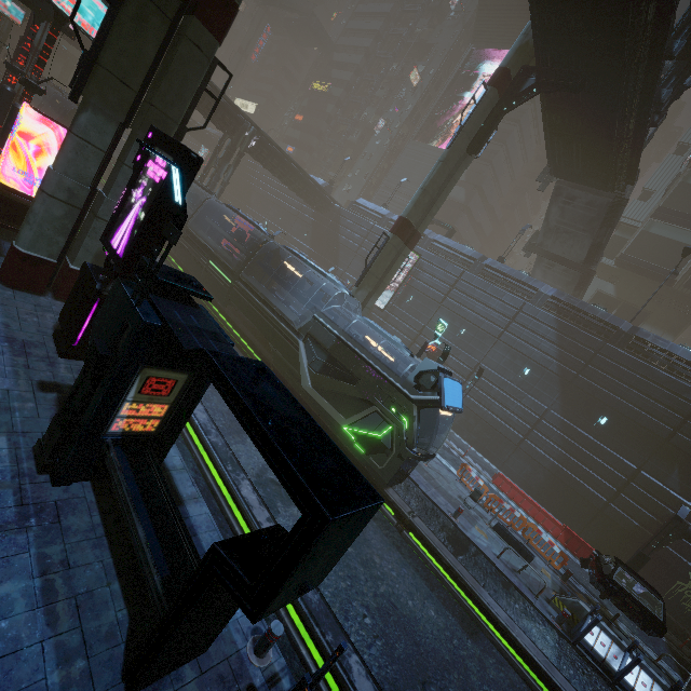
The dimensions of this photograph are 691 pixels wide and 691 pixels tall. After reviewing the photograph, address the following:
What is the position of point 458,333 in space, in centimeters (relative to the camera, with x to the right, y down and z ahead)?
(993, -109, 3041)

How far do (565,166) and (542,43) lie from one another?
933 cm

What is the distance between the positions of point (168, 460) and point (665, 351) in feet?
96.5

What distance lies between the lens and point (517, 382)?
88.6 ft

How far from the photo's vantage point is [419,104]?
180 feet

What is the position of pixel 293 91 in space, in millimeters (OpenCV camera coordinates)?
(-11954, -58047, 78875)

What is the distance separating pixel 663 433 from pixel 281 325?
24.5 meters

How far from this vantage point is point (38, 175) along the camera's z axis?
18.2m

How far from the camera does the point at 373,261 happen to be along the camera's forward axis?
20.1m

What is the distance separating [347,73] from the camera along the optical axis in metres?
60.0

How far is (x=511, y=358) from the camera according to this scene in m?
27.6

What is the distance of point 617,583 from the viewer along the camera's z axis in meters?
12.6

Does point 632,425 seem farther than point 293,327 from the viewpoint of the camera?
Yes

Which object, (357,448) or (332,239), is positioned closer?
(357,448)

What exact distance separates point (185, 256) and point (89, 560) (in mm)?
22664

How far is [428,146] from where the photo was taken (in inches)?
1946

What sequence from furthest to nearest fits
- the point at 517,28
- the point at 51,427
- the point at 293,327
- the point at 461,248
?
the point at 517,28 → the point at 461,248 → the point at 293,327 → the point at 51,427

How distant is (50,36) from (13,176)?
8.87 meters

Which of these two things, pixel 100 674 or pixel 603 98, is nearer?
pixel 100 674

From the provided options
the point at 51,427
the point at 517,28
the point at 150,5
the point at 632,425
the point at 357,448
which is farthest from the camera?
the point at 517,28

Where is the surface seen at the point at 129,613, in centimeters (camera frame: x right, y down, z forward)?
(-312, 386, 497)

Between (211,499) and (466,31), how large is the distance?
71800mm

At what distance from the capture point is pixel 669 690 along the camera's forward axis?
10477mm
